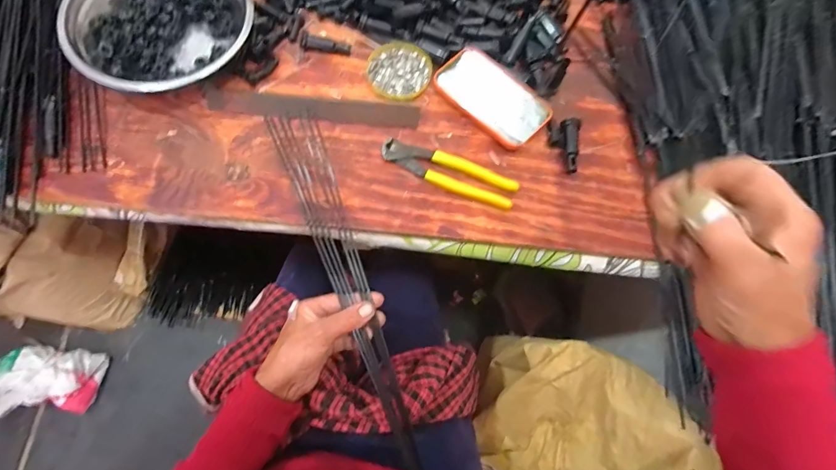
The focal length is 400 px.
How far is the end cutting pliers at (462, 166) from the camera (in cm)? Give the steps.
Edges: (383, 143), (514, 192)
Physical size across the line of sight ≈ 16.7 cm
Apparent size = sqrt((514 - 383)^2 + (192 - 143)^2) = 140 px
Distance from the camera = focal length * physical size / apparent size = 400 * 16.7 / 140 = 47.7 cm
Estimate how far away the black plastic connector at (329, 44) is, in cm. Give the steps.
Edges: (300, 40), (351, 52)
Physical size across the line of sight ≈ 7.0 cm
Apparent size = sqrt((351 - 300)^2 + (52 - 40)^2) = 52 px
Distance from the camera = focal length * physical size / apparent size = 400 * 7.0 / 52 = 53.8 cm
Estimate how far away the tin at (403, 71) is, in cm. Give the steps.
Edges: (365, 71), (433, 71)
Physical size across the line of sight ≈ 9.1 cm
Apparent size = 433 - 365 = 68 px
Distance from the camera = focal length * physical size / apparent size = 400 * 9.1 / 68 = 53.5 cm
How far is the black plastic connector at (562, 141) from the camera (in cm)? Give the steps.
Edges: (572, 117), (567, 173)
Physical size across the line of sight ≈ 7.0 cm
Apparent size = sqrt((572 - 567)^2 + (173 - 117)^2) = 56 px
Distance from the camera = focal length * physical size / apparent size = 400 * 7.0 / 56 = 50.0 cm
